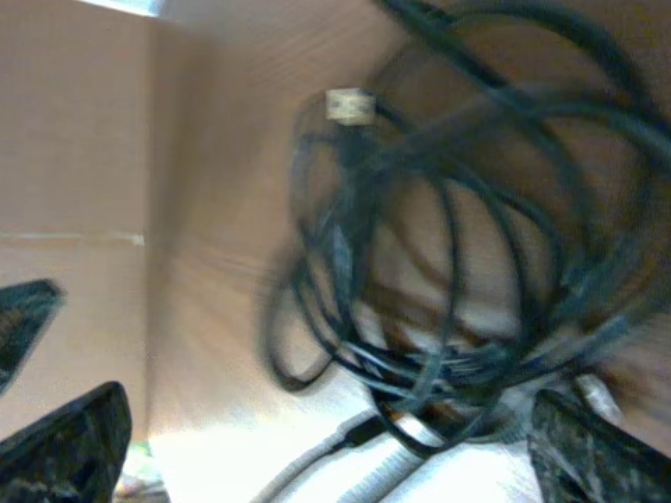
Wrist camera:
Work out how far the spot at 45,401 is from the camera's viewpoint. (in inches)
32 inches
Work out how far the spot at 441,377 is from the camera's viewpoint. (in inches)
7 inches
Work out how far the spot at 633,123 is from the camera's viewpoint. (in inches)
5 inches
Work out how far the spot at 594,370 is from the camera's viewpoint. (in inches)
5 inches
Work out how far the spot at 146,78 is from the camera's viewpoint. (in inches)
33 inches
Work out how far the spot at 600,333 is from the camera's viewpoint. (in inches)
5 inches
